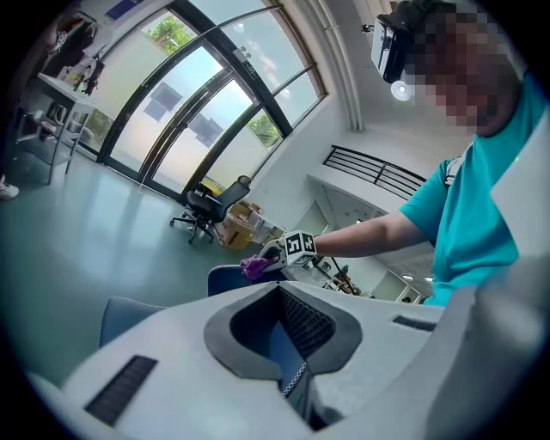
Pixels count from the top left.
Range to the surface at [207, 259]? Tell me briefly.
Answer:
Roughly 1.46 metres.
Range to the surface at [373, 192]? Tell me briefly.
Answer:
Roughly 2.52 metres.
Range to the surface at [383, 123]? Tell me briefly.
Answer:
Roughly 2.87 metres.
